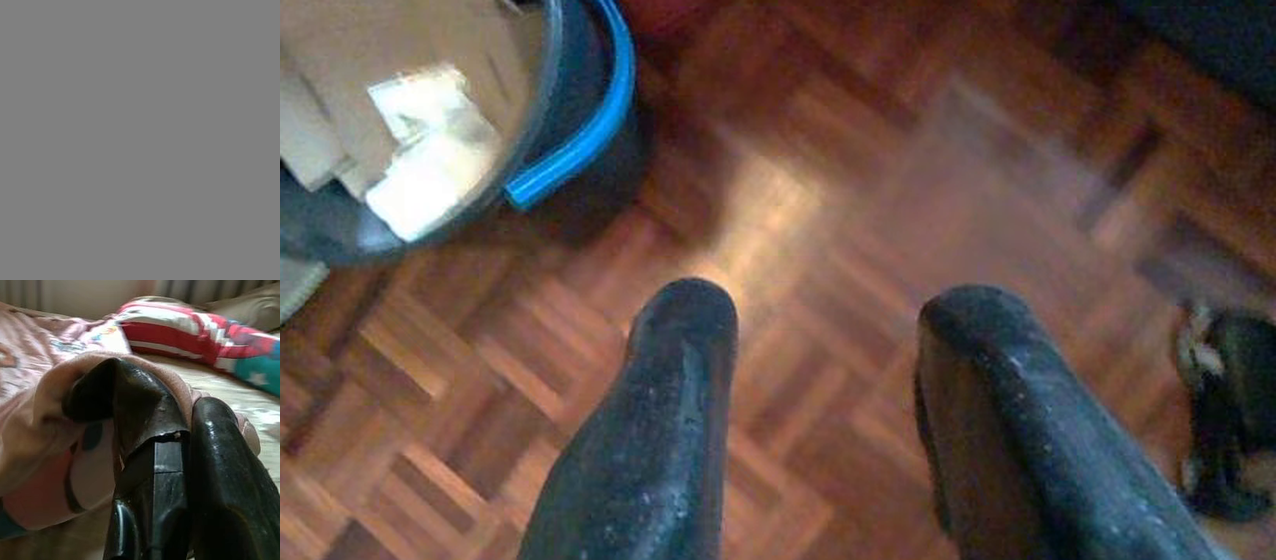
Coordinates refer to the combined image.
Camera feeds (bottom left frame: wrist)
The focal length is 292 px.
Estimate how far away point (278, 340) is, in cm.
105.5
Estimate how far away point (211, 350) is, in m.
1.145
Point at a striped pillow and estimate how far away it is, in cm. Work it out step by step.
Pixel: (226, 344)
Endpoints: (218, 370), (233, 320)
Size in pixels = sqrt((233 - 218)^2 + (370 - 320)^2) = 52 px
Physical size: about 21.2 cm
Depth = focal length * physical size / size in pixels = 292 * 21.2 / 52 = 119.0 cm
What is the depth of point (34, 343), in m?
0.974
